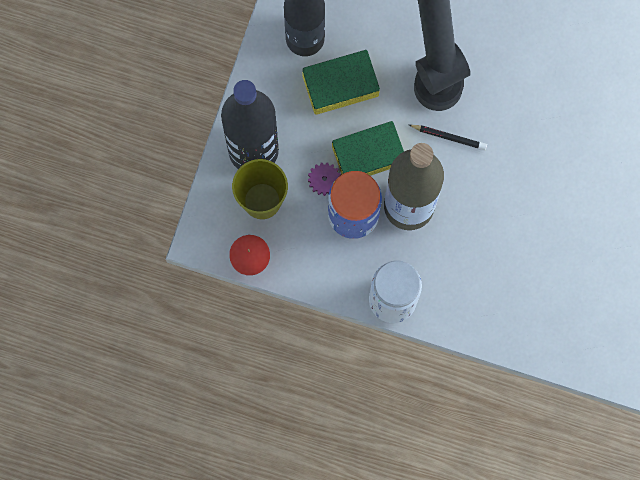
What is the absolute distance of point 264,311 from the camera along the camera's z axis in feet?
10.886

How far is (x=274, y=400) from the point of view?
328.1cm

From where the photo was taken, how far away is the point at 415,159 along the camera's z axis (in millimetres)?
2118

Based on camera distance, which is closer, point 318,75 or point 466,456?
point 318,75

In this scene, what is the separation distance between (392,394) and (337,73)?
1.039 m

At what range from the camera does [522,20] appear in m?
2.474

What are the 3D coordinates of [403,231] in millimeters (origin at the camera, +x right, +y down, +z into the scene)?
(124, -13, 2406)

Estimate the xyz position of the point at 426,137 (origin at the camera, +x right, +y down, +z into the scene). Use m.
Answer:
(0.161, -0.155, 2.436)

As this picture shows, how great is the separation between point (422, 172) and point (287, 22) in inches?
13.79

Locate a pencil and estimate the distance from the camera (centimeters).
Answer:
(450, 137), 242.6 centimeters

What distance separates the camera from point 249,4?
11.334 ft

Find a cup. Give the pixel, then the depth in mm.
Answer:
(260, 188), 2415 mm

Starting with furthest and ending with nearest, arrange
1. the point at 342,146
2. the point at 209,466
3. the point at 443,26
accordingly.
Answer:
the point at 209,466 > the point at 342,146 > the point at 443,26

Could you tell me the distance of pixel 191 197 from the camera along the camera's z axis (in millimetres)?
2416

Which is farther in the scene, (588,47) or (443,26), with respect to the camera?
(588,47)

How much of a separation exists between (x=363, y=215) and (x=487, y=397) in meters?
1.100

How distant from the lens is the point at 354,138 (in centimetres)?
240.1

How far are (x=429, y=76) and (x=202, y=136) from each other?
114.3cm

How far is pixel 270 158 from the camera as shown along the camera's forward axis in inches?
93.61
